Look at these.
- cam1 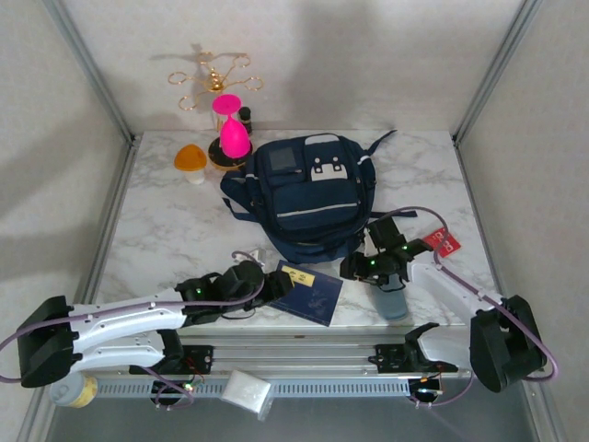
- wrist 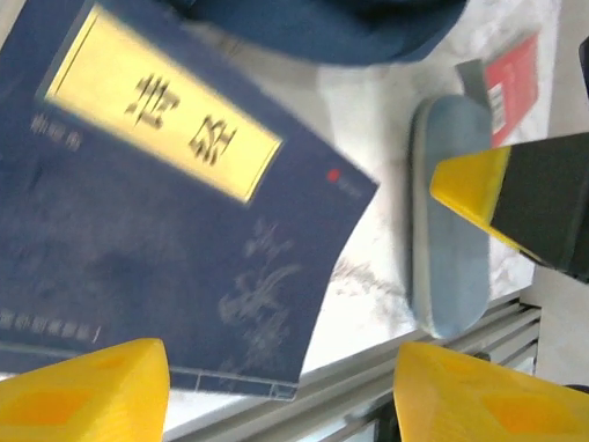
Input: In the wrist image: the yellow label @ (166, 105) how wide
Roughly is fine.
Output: 3 cm
